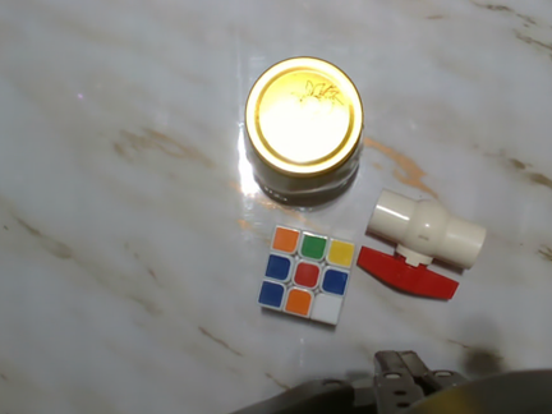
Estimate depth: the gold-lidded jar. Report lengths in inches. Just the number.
13.5
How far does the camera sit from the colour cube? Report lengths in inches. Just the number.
14.6
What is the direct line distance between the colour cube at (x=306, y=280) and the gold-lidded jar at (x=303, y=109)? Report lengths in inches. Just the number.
4.3
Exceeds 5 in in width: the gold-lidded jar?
No
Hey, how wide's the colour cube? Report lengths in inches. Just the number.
2.1
